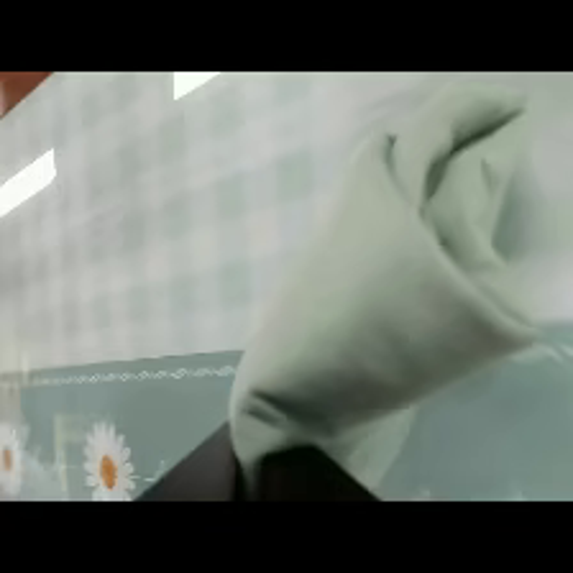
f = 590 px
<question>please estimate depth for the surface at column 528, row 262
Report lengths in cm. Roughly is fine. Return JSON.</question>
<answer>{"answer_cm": 34}</answer>
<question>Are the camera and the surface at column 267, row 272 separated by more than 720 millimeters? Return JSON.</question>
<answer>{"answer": false}</answer>
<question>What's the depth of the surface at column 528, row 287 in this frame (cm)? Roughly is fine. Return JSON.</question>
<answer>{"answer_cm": 34}</answer>
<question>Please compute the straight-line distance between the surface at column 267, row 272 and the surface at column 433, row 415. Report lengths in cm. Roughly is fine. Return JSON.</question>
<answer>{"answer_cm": 18}</answer>
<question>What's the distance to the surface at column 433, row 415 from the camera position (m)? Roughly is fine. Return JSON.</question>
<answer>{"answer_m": 0.39}</answer>
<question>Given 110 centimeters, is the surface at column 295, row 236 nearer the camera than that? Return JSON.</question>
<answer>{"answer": true}</answer>
